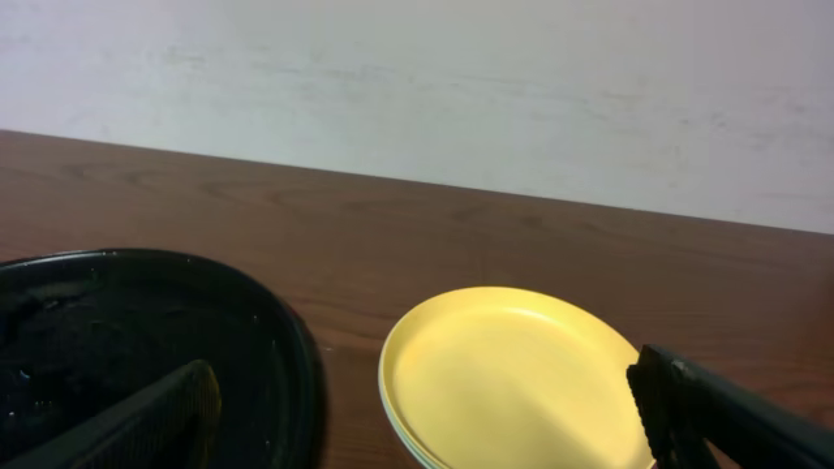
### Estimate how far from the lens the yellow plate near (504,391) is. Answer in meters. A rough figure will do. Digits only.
0.30

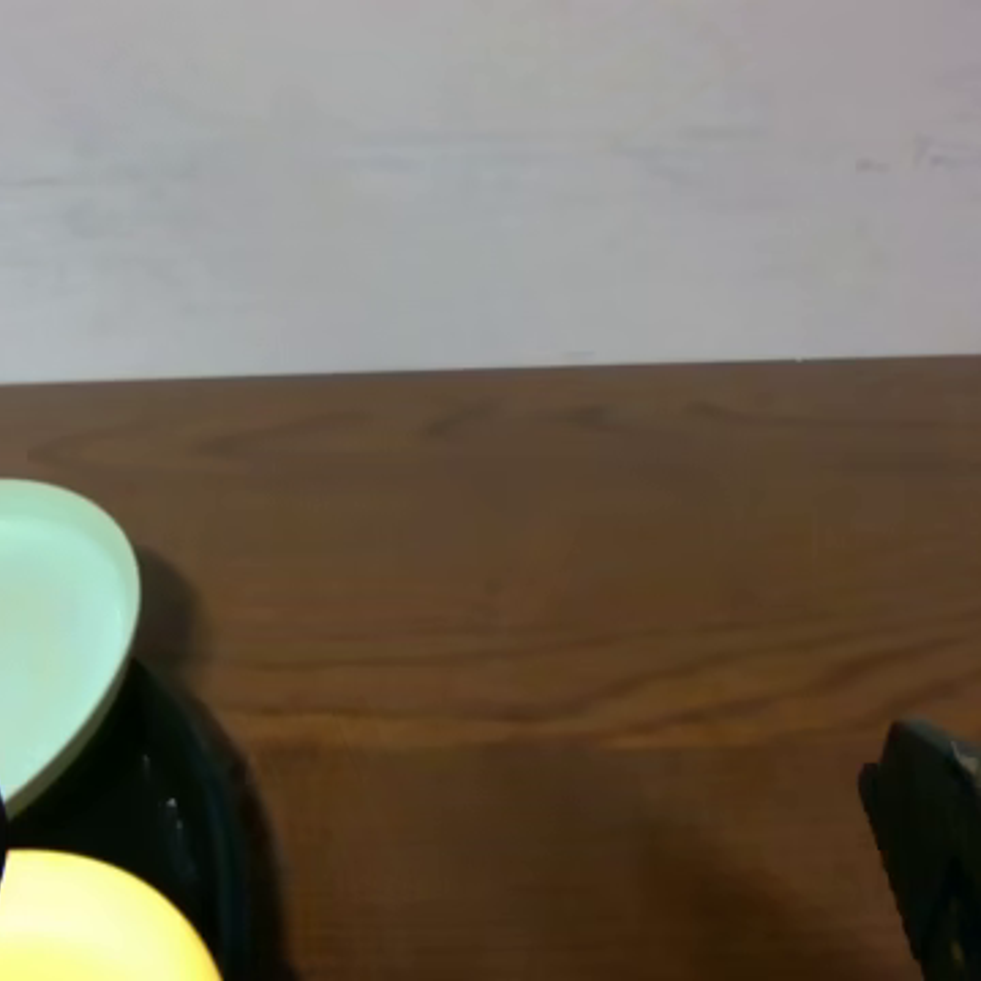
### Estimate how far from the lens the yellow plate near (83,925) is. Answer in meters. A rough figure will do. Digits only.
0.23

